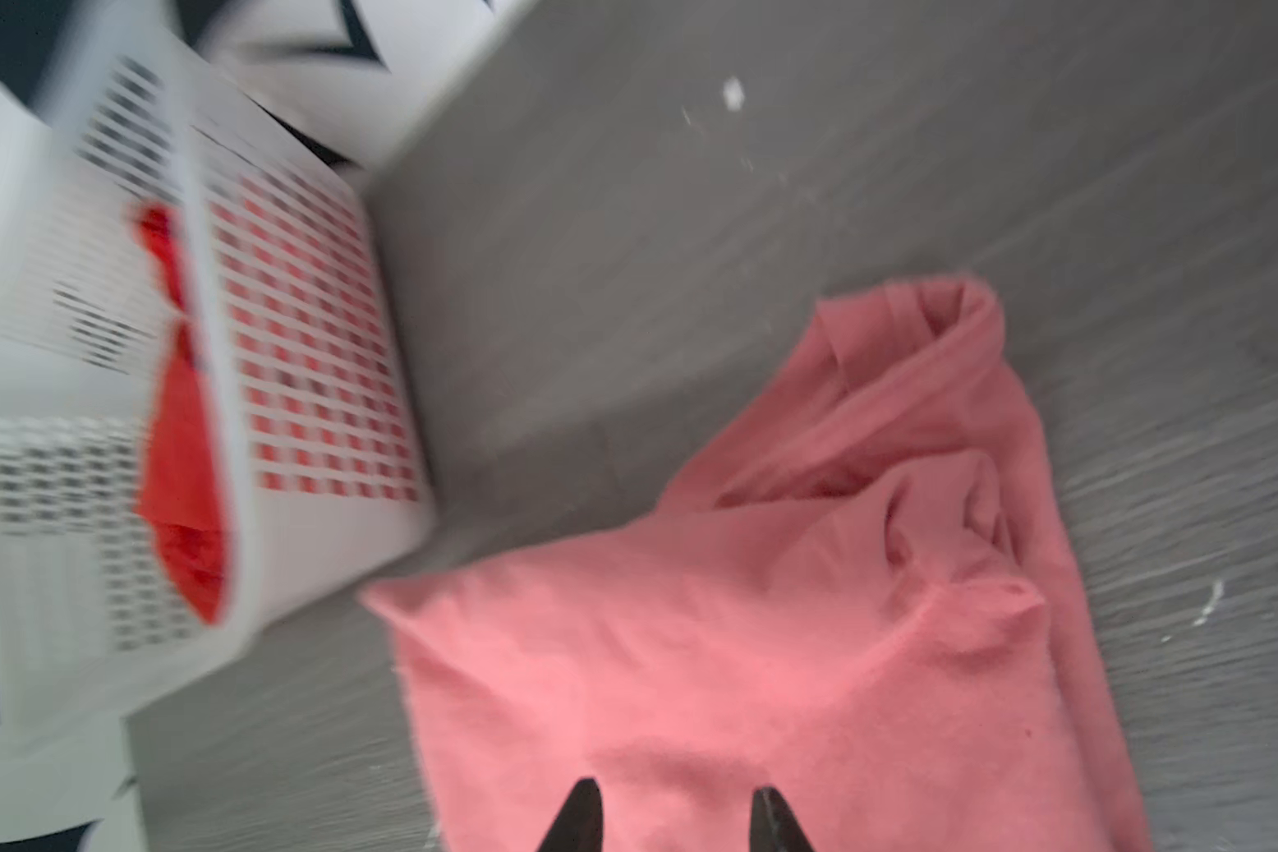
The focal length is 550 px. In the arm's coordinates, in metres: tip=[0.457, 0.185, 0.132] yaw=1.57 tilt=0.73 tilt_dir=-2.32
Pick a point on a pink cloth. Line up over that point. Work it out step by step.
Pink cloth: pixel (774, 683)
Spot straight below the gripper: (817, 686)
Error right in the picture ≈ -0.012 m
Error up in the picture ≈ 0.000 m
Picture right, in the arm's axes = (cos(yaw), sin(yaw)) = (cos(1.57), sin(1.57)) = (0.001, 1.000)
Picture up, in the arm's axes = (-sin(yaw), cos(yaw)) = (-1.000, 0.001)
Move = error right · picture right + error up · picture up = -0.012 · (0.001, 1.000) + 0.000 · (-1.000, 0.001) = (0.000, -0.012) m
Target = tip + move = (0.457, 0.185) + (0.000, -0.012) = (0.457, 0.173) m
Length of the move = √(0.000² + (-0.012)²) = 0.012 m
Already lined up (within 0.02 m)? 0.012 < 0.02, so yes
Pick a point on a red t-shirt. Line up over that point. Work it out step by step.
Red t-shirt: pixel (176, 444)
Spot straight below the gripper: (817, 686)
Error right in the picture ≈ -0.365 m
Error up in the picture ≈ 0.082 m
Picture right, in the arm's axes = (cos(yaw), sin(yaw)) = (cos(1.57), sin(1.57)) = (0.001, 1.000)
Picture up, in the arm's axes = (-sin(yaw), cos(yaw)) = (-1.000, 0.001)
Move = error right · picture right + error up · picture up = -0.365 · (0.001, 1.000) + 0.082 · (-1.000, 0.001) = (-0.082, -0.365) m
Target = tip + move = (0.457, 0.185) + (-0.082, -0.365) = (0.375, -0.180) m
Length of the move = √((-0.082)² + (-0.365)²) = 0.374 m
Already lined up (within 0.02 m)? 0.374 ≥ 0.02, so no
